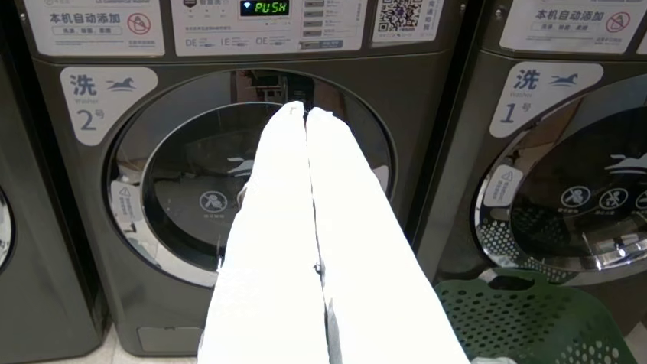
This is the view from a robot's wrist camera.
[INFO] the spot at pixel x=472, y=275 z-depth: 117.3 cm
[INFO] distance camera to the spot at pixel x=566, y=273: 117.1 cm
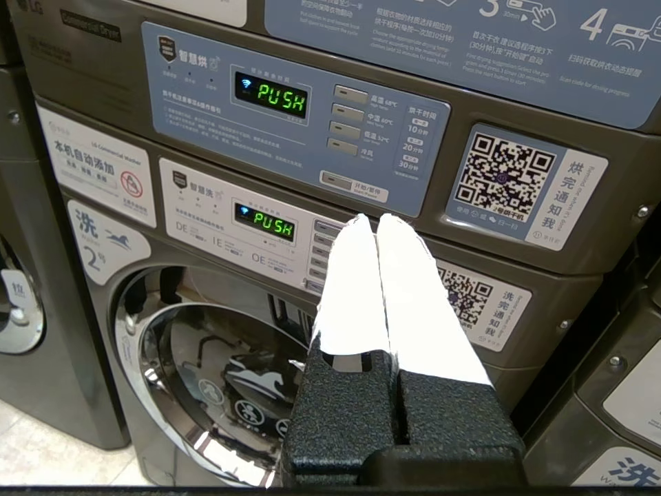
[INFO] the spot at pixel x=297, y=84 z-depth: 36.2 cm
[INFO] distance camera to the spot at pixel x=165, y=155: 47.1 cm
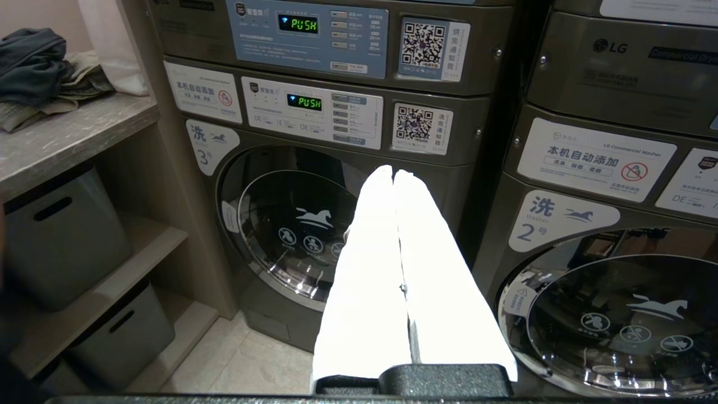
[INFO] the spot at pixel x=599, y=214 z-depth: 61.0 cm
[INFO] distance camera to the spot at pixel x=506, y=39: 54.2 cm
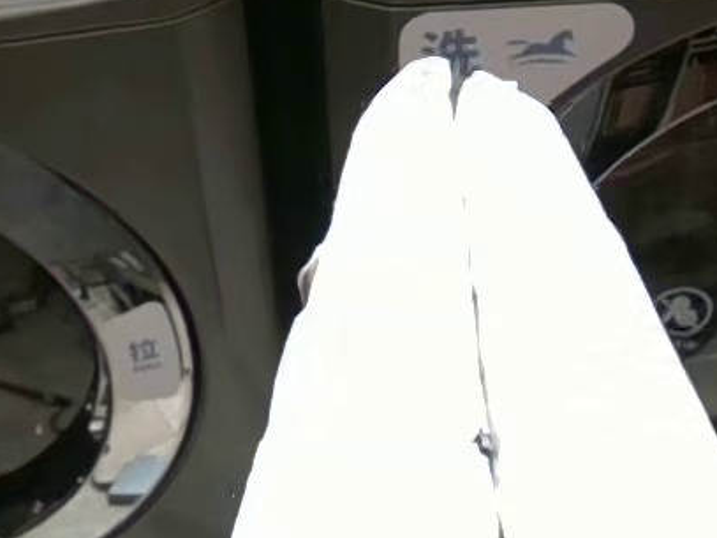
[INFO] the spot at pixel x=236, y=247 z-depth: 85.5 cm
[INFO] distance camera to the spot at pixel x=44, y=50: 70.6 cm
